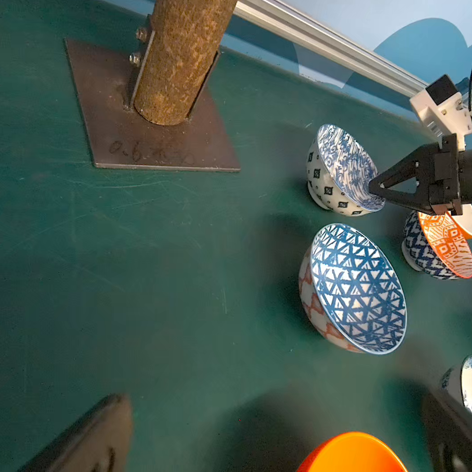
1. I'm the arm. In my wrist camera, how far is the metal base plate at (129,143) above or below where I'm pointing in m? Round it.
up 0.03
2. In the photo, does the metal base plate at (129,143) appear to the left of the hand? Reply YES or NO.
YES
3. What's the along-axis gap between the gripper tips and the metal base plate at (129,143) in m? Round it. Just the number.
0.20
